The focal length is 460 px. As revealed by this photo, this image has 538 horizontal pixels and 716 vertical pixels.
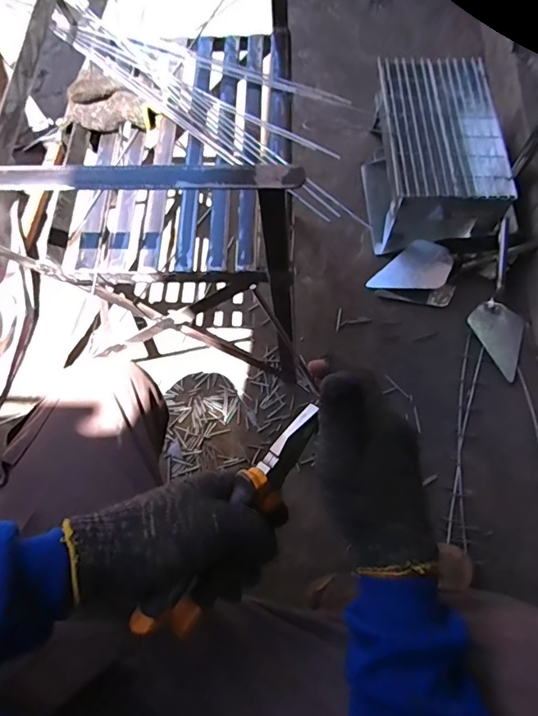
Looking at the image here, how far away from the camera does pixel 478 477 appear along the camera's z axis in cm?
85.7

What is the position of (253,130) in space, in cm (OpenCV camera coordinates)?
(-2.1, -30.3, 61.0)

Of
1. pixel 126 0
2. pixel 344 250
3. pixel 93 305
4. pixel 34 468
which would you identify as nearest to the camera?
pixel 34 468

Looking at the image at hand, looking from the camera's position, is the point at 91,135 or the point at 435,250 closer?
the point at 91,135

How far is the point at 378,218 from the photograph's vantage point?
107.3 cm

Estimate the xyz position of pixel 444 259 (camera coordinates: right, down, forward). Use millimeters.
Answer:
(368, -208, 964)

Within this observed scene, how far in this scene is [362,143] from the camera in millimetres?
1122

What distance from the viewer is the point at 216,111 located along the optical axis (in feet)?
2.054

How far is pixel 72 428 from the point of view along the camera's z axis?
48.2 cm

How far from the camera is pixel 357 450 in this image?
0.305 metres

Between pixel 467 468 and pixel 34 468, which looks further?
pixel 467 468

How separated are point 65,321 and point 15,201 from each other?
13.91 inches

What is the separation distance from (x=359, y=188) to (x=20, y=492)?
97.0 cm

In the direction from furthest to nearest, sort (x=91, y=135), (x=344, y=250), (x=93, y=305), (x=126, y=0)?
(x=126, y=0), (x=344, y=250), (x=93, y=305), (x=91, y=135)

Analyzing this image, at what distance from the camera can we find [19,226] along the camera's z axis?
3.433 feet

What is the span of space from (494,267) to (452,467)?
1.415ft

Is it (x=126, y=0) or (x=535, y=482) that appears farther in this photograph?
(x=126, y=0)

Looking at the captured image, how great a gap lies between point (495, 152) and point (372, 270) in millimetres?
331

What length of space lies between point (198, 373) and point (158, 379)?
0.080m

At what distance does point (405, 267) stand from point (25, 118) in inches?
36.36

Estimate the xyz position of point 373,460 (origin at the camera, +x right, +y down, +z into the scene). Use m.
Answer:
(0.070, 0.069, 0.306)

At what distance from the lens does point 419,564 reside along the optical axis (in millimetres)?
306

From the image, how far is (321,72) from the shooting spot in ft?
4.109
